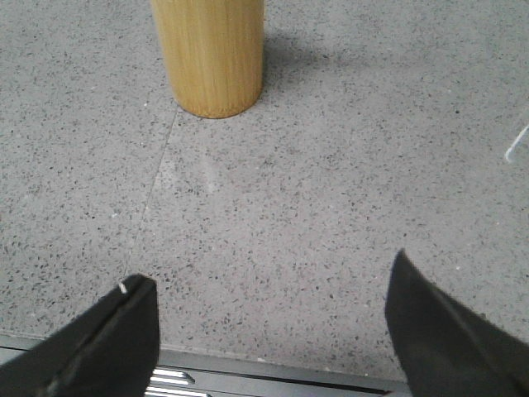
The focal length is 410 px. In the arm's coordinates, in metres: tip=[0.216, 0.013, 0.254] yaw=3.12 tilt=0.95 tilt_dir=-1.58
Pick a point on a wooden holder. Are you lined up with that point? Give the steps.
Wooden holder: at (210, 37)
Going straight down, the gripper lands at: (276, 385)
Error right in the picture ≈ -0.038 m
Error up in the picture ≈ 0.198 m
Picture right, in the arm's axes = (cos(yaw), sin(yaw)) = (cos(3.12), sin(3.12)) = (-1.000, 0.022)
Picture up, in the arm's axes = (-sin(yaw), cos(yaw)) = (-0.022, -1.000)
Move = error right * picture right + error up * picture up = -0.038 * (-1.000, 0.022) + 0.198 * (-0.022, -1.000) = (0.034, -0.199) m
Goal = tip + move = (0.216, 0.013) + (0.034, -0.199) = (0.250, -0.186) m
Distance to move = sqrt(0.034^2 + (-0.199)^2) = 0.202 m
Lined up (within 0.02 m)? 0.202 >= 0.02, so no
